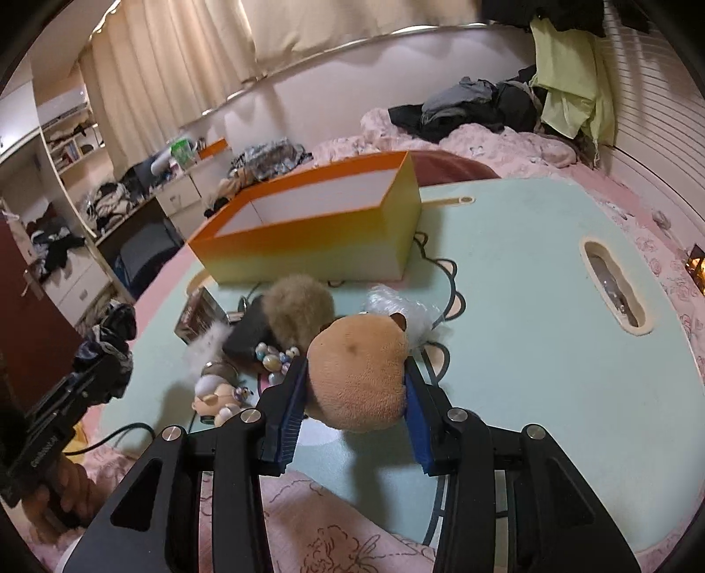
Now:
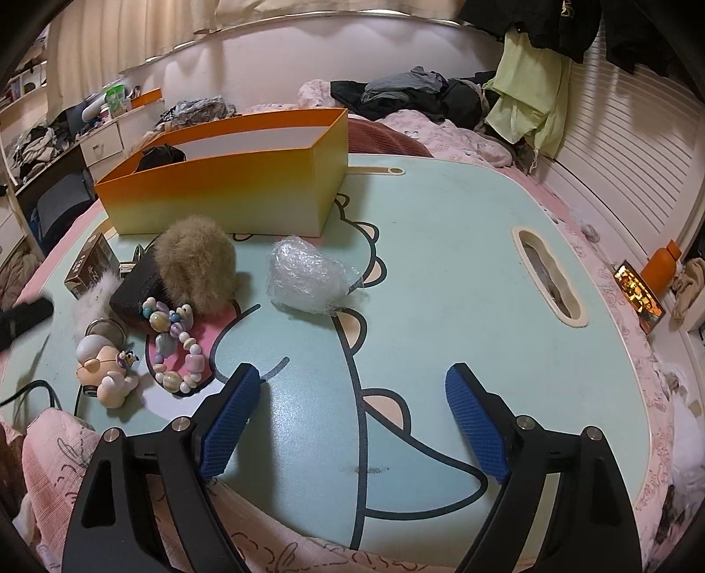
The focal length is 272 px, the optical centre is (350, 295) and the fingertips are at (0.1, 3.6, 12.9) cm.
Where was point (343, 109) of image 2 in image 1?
[406, 148]
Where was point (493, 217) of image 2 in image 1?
[561, 232]
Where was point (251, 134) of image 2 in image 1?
[326, 184]
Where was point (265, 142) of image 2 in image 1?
[340, 194]
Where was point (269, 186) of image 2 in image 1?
[352, 239]
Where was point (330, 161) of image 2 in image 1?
[403, 203]
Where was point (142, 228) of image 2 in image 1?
[239, 278]
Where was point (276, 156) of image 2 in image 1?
[351, 215]
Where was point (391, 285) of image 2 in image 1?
[470, 316]
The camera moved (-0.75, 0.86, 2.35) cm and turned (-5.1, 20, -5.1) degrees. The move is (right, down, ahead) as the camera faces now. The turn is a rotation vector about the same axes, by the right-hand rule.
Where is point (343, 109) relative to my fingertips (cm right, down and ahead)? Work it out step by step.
Same point in image 1: (406, 148)
Lens distortion: too large to triangulate
Depth by eye ≈ 21.0 cm
Right of the camera ≈ -0.6 cm
Down from the camera ≈ -17.3 cm
Offset = (right, down, depth) - fingertips = (-0.6, -17.3, 21.0) - (0.1, 3.6, 12.9) = (-0.7, -20.9, 8.1) cm
Would the fingertips close on that exact spot? no
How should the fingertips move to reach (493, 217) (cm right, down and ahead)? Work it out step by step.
Same point in image 1: (561, 232)
Lens distortion: too large to triangulate
Depth by eye ≈ 20.9 cm
Right of the camera ≈ 12.7 cm
Down from the camera ≈ -6.9 cm
Offset = (right, down, depth) - fingertips = (12.7, -6.9, 20.9) - (0.1, 3.6, 12.9) = (12.6, -10.5, 8.0) cm
Would the fingertips close on that exact spot? no
